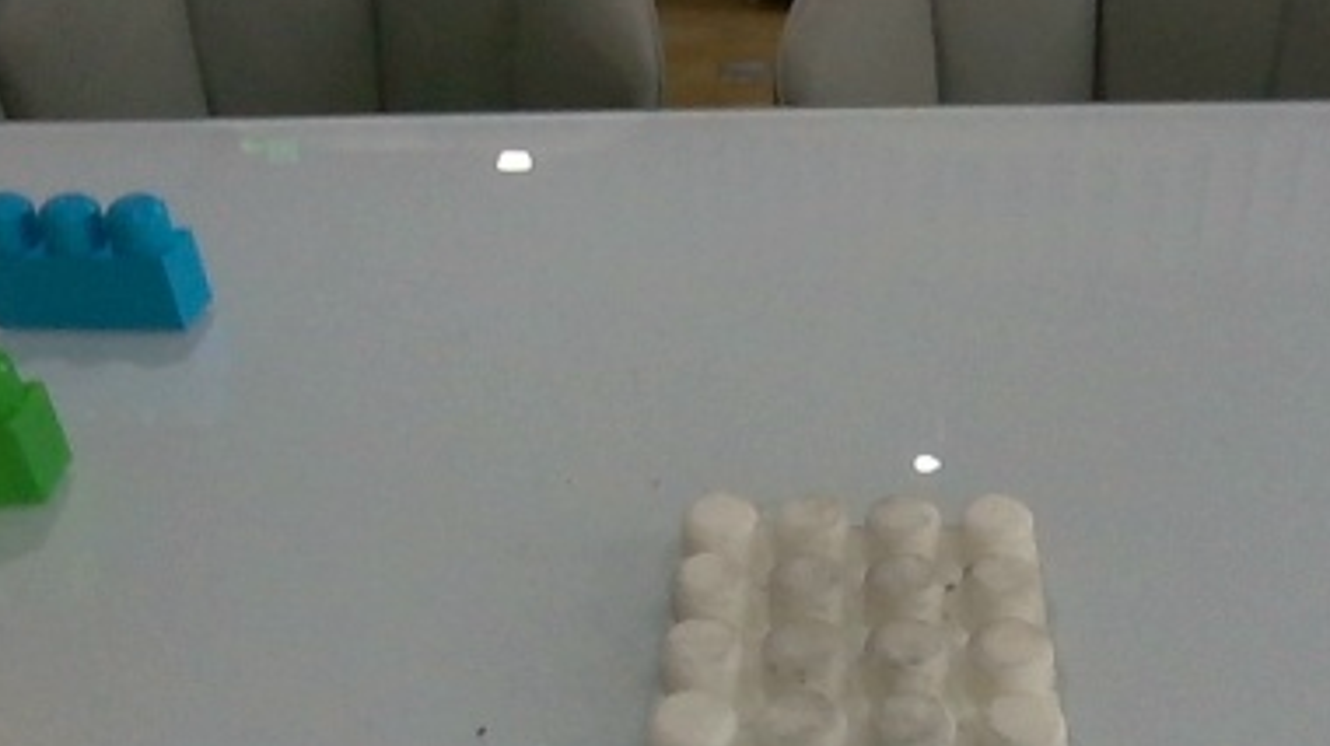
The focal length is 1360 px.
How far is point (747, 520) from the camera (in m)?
0.48
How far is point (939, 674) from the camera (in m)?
0.42
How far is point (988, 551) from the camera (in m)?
0.46
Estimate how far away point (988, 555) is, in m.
0.46
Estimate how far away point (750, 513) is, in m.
0.48
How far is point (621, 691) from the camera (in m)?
0.45
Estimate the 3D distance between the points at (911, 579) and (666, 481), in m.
0.13
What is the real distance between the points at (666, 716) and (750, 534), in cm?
7.9
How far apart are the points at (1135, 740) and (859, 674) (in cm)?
9.0
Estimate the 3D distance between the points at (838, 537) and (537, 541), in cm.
11.6
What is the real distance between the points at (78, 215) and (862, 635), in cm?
40.9
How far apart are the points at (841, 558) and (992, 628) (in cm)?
5.9
